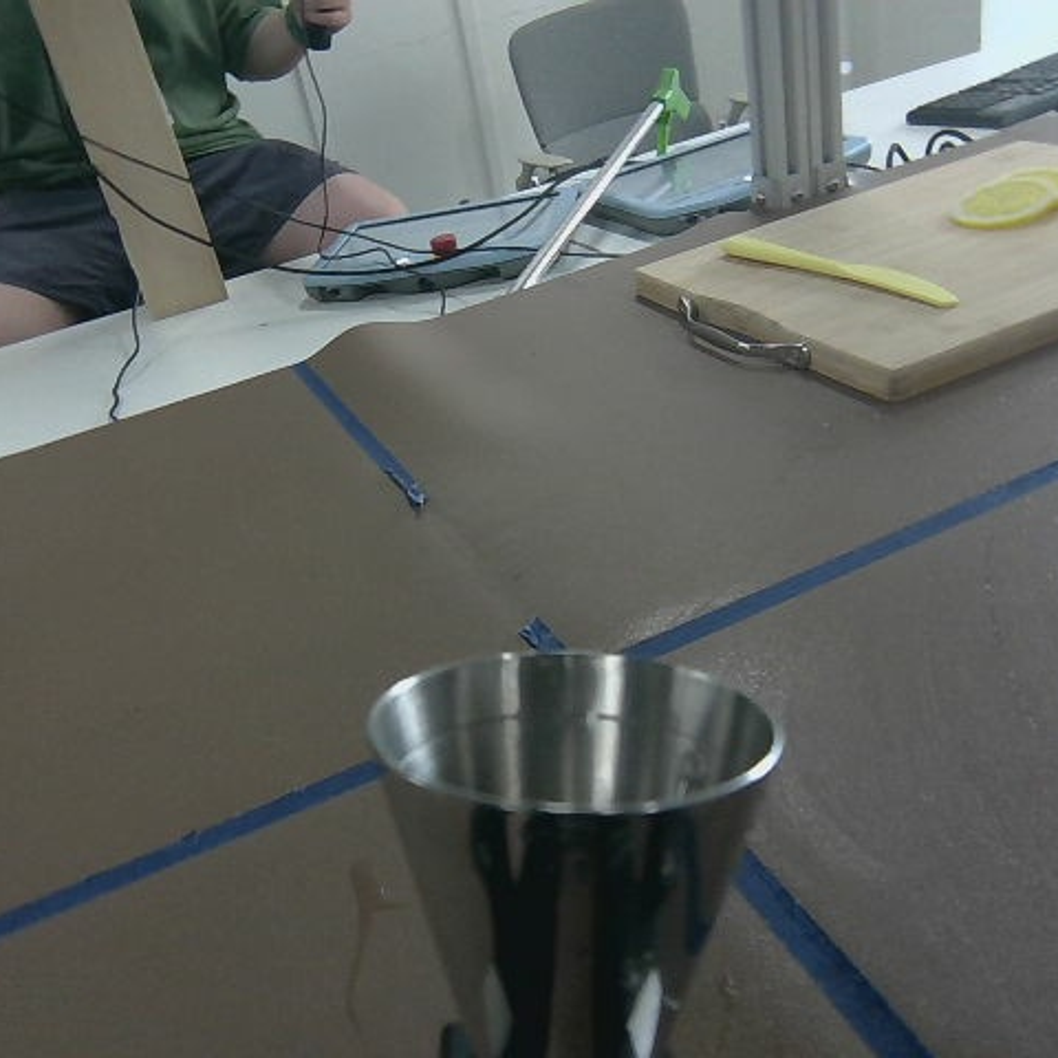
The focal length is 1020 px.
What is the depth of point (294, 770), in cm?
34.0
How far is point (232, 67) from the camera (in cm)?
161.0
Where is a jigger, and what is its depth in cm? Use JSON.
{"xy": [594, 836], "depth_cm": 15.5}
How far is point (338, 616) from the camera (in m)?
0.414
